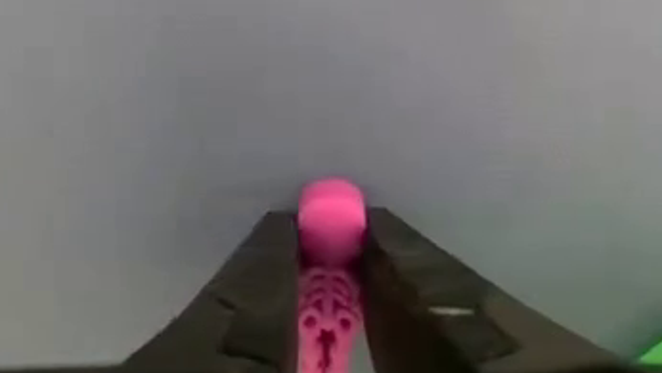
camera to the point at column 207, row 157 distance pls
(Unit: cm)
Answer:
The point at column 207, row 157 sits about 10.2 centimetres away.
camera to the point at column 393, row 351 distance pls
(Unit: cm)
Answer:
The point at column 393, row 351 sits about 8.7 centimetres away.
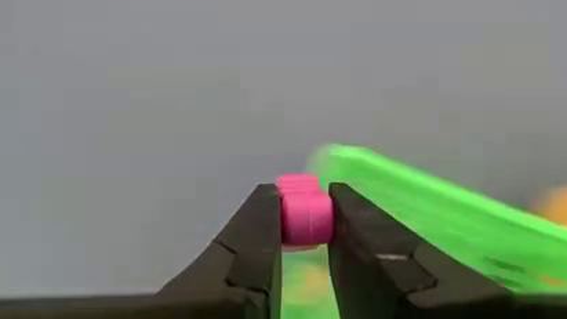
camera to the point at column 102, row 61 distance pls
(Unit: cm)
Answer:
The point at column 102, row 61 sits about 21.3 centimetres away.
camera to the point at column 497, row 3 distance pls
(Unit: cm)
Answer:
The point at column 497, row 3 sits about 23.1 centimetres away.
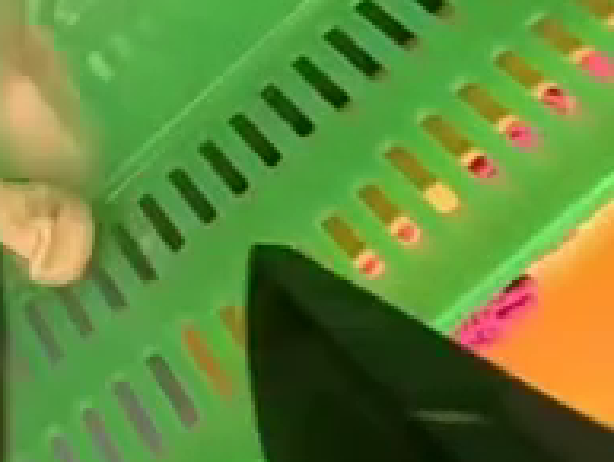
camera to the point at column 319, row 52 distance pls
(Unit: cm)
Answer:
The point at column 319, row 52 sits about 17.6 centimetres away.
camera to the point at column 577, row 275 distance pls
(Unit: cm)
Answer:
The point at column 577, row 275 sits about 25.5 centimetres away.
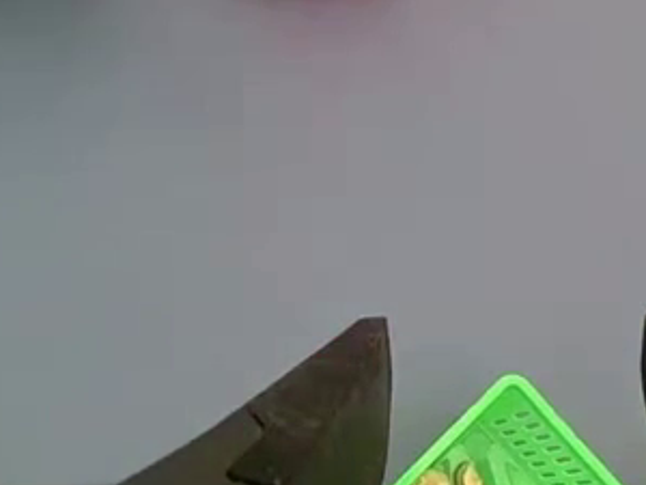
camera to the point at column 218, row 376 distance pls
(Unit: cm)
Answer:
The point at column 218, row 376 sits about 34.8 centimetres away.
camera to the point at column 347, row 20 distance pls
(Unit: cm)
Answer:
The point at column 347, row 20 sits about 40.5 centimetres away.
